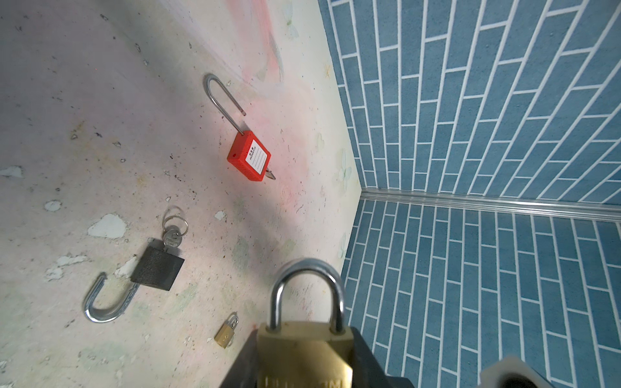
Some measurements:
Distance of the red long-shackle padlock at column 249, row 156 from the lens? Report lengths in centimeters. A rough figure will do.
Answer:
25cm.
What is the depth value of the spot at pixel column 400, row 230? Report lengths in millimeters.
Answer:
772mm.
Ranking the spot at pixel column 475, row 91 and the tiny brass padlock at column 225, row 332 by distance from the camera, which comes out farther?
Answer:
The spot at pixel column 475, row 91.
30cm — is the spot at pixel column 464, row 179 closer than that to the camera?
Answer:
No.
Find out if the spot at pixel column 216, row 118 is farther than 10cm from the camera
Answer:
Yes.
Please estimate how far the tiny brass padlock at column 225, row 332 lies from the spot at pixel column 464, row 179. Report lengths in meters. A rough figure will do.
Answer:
0.75m.
